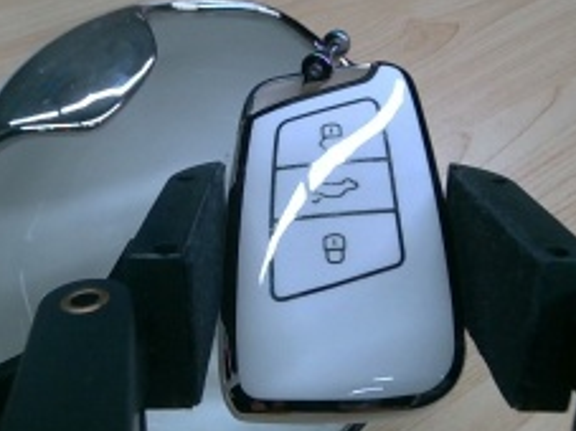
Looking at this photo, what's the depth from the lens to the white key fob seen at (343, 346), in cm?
8.7 cm from the camera.
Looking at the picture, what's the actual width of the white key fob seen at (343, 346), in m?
Roughly 0.037 m.
